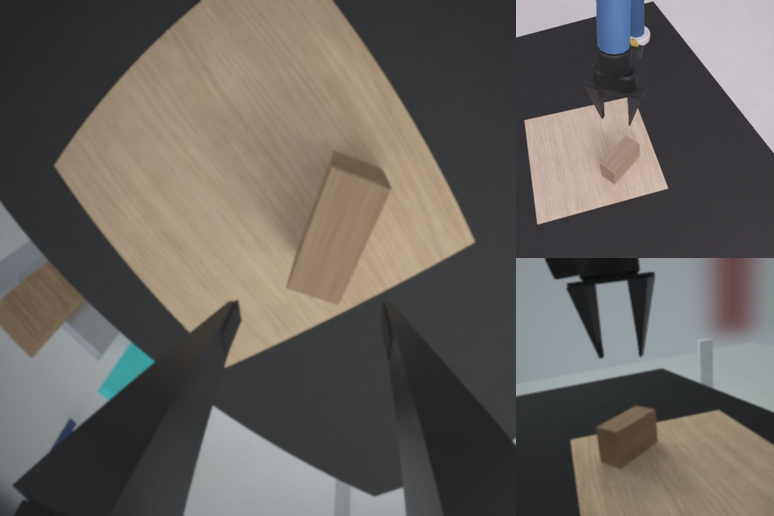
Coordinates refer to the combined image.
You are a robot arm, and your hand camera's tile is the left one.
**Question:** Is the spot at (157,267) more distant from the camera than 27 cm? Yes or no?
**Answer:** yes

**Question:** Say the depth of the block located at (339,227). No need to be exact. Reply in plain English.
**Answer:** Approximately 22 cm.

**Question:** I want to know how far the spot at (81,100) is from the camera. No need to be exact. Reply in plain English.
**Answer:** I'd say 28 cm.

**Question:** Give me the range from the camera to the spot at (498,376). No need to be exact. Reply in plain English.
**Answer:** Somewhere near 32 cm.

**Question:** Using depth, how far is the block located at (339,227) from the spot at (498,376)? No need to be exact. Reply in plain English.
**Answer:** Around 30 cm, point to point.

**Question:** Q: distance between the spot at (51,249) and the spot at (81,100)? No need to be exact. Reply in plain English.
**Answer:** Best guess: 19 cm.

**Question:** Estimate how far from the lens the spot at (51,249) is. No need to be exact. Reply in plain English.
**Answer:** Somewhere near 38 cm.

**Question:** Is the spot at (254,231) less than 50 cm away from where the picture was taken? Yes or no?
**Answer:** yes

